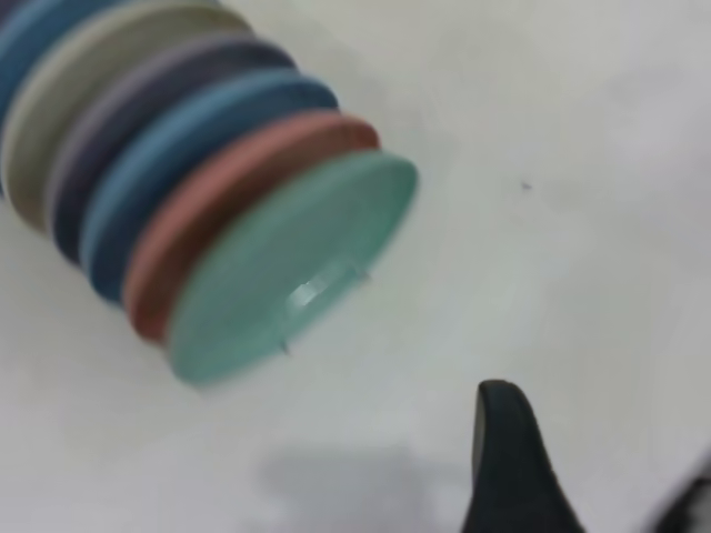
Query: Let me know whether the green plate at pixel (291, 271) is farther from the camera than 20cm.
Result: yes
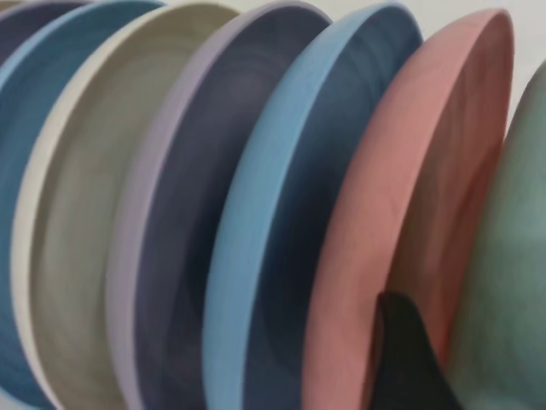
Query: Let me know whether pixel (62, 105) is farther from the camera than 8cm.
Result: yes
